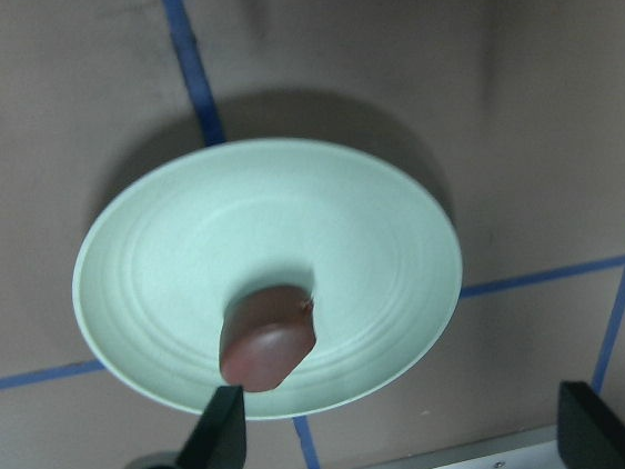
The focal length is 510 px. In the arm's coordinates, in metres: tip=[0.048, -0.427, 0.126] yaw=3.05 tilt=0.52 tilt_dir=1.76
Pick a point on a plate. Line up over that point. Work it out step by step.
Plate: pixel (233, 220)
Spot straight below the gripper: (344, 189)
Offset right in the picture ≈ -0.057 m
Offset up in the picture ≈ -0.012 m
Picture right, in the arm's axes = (cos(yaw), sin(yaw)) = (cos(3.05), sin(3.05)) = (-0.996, 0.091)
Picture up, in the arm's axes = (-sin(yaw), cos(yaw)) = (-0.091, -0.996)
Move = offset right · picture right + offset up · picture up = -0.057 · (-0.996, 0.091) + (-0.012) · (-0.091, -0.996) = (0.058, 0.007) m
New position = tip + move = (0.048, -0.427) + (0.058, 0.007) = (0.106, -0.420) m
Distance to move = √(0.058² + 0.007²) = 0.058 m
Lined up to begin with (within 0.02 m)? 0.058 ≥ 0.02, so no
